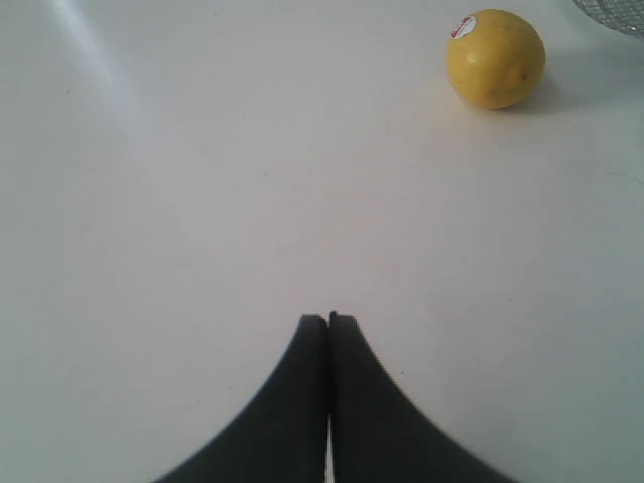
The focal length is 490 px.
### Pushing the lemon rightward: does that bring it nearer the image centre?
no

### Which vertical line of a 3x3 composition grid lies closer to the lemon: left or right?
right

